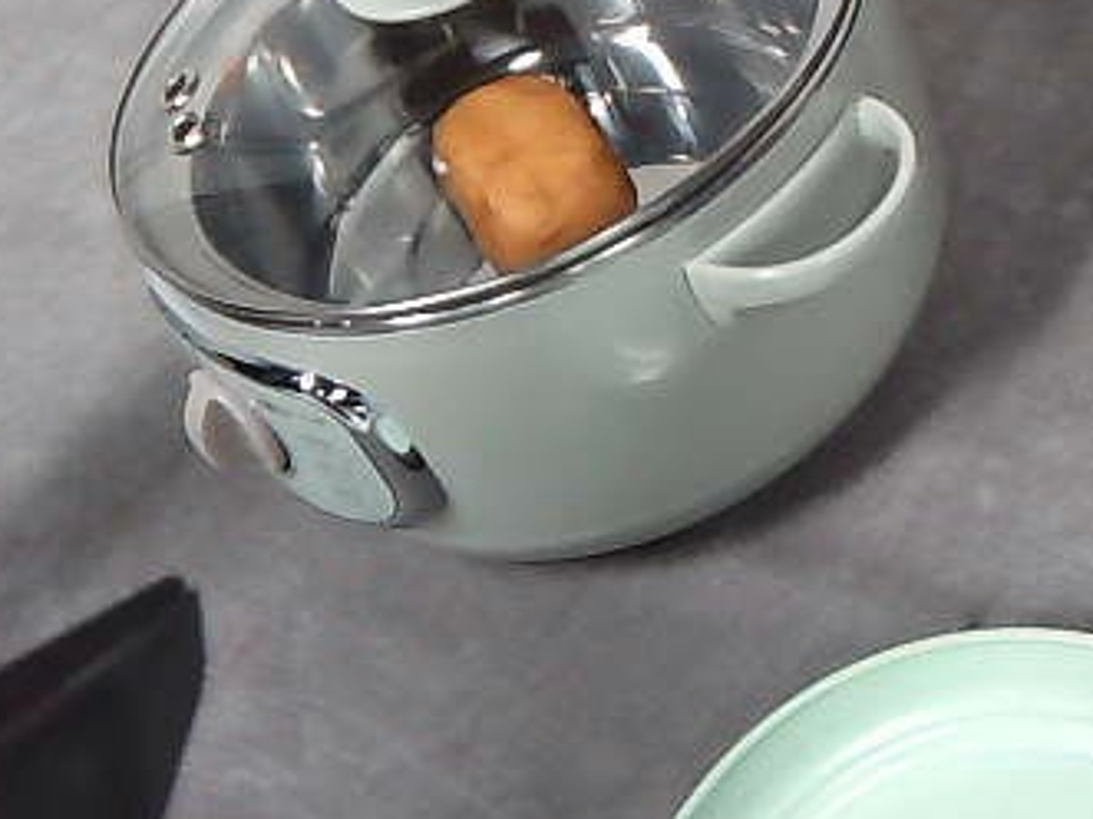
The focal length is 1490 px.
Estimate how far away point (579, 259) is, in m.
0.374
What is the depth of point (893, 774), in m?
0.393
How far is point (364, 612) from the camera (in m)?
0.491
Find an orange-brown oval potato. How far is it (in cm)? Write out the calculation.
Pixel: (536, 183)
Edges: (459, 208), (592, 127)
Apparent size = sqrt((592 - 459)**2 + (208 - 127)**2) = 156 px
Physical size ~ 5.0 cm
Depth = focal length * physical size / apparent size = 1490 * 5.0 / 156 = 47.8 cm
